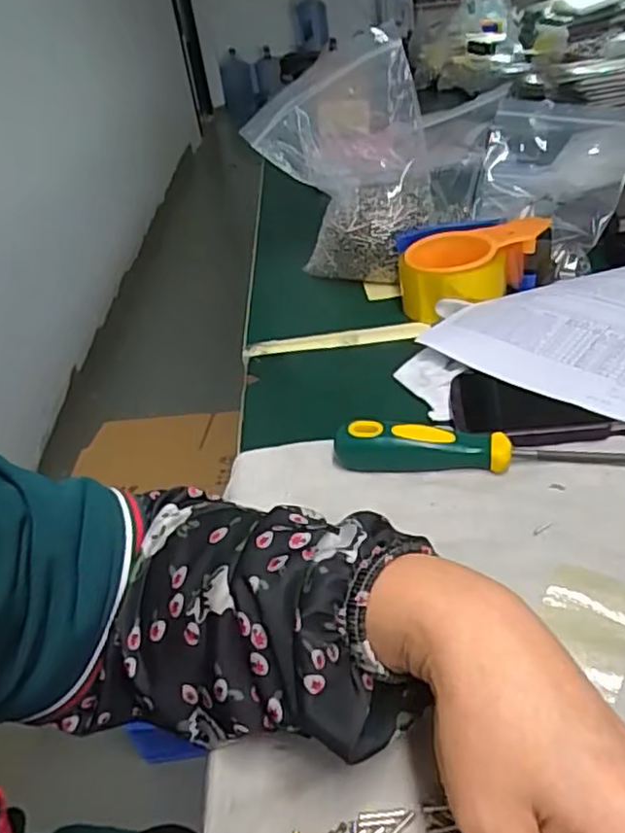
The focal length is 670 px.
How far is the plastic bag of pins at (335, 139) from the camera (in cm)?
66.7
